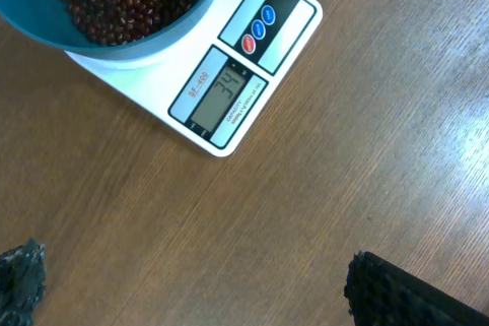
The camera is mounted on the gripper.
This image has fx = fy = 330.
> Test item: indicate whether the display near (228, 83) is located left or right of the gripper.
Right!
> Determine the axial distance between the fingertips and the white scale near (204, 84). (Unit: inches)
7.6 in from the fingertips.
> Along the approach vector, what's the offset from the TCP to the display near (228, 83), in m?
Estimated 0.195 m.
